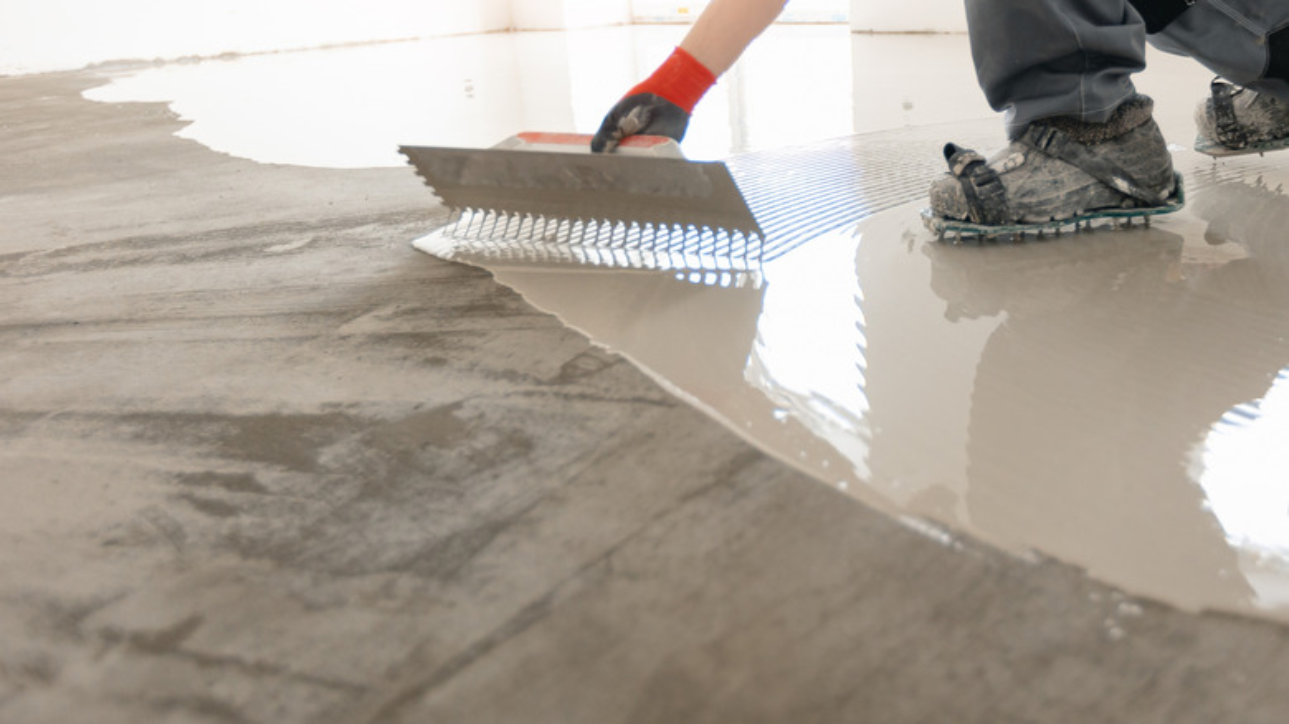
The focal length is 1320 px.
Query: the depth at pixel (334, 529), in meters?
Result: Around 1.267 meters.
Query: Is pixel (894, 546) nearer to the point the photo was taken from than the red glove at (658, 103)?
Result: Yes
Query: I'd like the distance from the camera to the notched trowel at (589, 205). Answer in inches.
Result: Around 77.7 inches.
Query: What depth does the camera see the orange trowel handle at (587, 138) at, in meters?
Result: 1.958 meters from the camera.
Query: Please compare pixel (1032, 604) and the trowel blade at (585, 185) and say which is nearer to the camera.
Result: Pixel (1032, 604), I think.
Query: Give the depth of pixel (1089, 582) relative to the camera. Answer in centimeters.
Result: Close to 115.3 centimeters.
